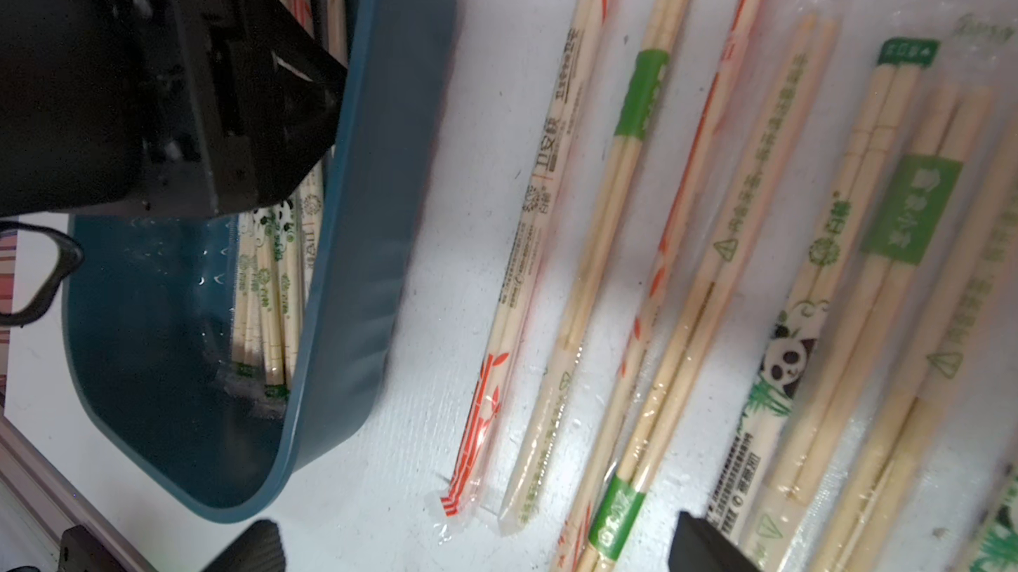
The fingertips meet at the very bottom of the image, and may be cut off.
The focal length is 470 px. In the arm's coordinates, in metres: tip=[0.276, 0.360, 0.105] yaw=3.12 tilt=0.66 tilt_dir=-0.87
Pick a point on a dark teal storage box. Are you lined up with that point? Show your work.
Dark teal storage box: at (147, 299)
Going straight down, the gripper lands at: (593, 434)
Offset right in the picture ≈ -0.247 m
Offset up in the picture ≈ 0.040 m
Picture right, in the arm's axes = (cos(yaw), sin(yaw)) = (cos(3.12), sin(3.12)) = (-1.000, 0.022)
Picture up, in the arm's axes = (-sin(yaw), cos(yaw)) = (-0.022, -1.000)
Move = offset right × picture right + offset up × picture up = -0.247 × (-1.000, 0.022) + 0.040 × (-0.022, -1.000) = (0.246, -0.045) m
New position = tip + move = (0.276, 0.360) + (0.246, -0.045) = (0.522, 0.315) m
Length of the move = √(0.246² + (-0.045)²) = 0.250 m
Lined up (within 0.02 m)? 0.250 ≥ 0.02, so no
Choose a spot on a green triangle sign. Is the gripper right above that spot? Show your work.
Green triangle sign: at (948, 363)
Going straight down, the gripper lands at: (593, 434)
Offset right in the picture ≈ 0.096 m
Offset up in the picture ≈ 0.030 m
Picture right, in the arm's axes = (cos(yaw), sin(yaw)) = (cos(3.12), sin(3.12)) = (-1.000, 0.022)
Picture up, in the arm's axes = (-sin(yaw), cos(yaw)) = (-0.022, -1.000)
Move = offset right × picture right + offset up × picture up = 0.096 × (-1.000, 0.022) + 0.030 × (-0.022, -1.000) = (-0.097, -0.028) m
New position = tip + move = (0.276, 0.360) + (-0.097, -0.028) = (0.179, 0.332) m
Length of the move = √((-0.097)² + (-0.028)²) = 0.101 m
Lined up (within 0.02 m)? 0.101 ≥ 0.02, so no
